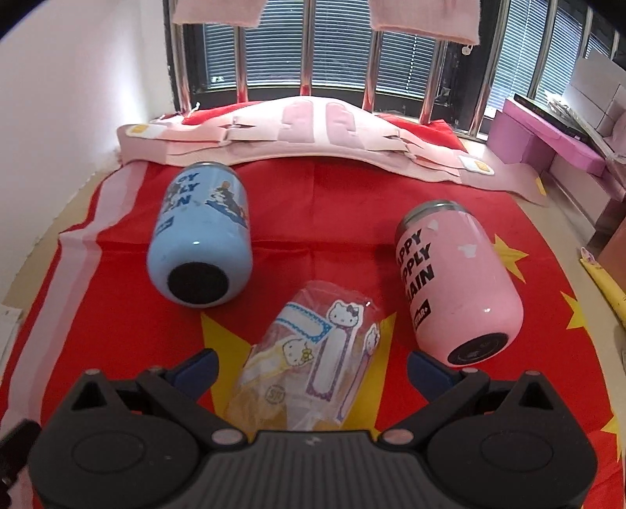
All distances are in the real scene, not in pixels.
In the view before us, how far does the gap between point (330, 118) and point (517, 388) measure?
476 mm

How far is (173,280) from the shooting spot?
0.183 metres

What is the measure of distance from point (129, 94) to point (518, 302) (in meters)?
0.745

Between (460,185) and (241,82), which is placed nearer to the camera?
(460,185)

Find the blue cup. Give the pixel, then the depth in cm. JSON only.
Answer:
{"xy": [202, 239], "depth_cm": 17.6}

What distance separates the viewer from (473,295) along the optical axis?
157mm

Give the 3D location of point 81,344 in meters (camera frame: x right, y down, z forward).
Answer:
(-0.206, 0.054, 0.190)

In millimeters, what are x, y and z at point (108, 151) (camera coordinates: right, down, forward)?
(-414, -262, 427)

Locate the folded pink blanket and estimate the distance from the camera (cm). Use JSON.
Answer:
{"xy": [297, 129], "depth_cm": 39.3}

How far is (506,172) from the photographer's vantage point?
431 mm

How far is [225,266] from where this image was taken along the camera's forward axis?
18.7 cm

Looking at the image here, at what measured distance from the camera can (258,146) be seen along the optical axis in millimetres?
356

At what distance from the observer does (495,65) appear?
1.317 ft

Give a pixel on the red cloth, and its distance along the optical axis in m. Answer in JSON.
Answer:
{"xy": [313, 204], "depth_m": 0.305}

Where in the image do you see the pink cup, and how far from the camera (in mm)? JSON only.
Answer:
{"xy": [458, 282], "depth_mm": 164}

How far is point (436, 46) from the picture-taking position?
0.395 meters

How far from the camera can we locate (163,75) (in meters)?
0.488

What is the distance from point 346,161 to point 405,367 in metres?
0.281

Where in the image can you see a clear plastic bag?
(313, 345)

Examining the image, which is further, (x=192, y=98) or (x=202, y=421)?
(x=192, y=98)

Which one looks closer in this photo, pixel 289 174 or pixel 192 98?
pixel 289 174

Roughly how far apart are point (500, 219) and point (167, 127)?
534 mm
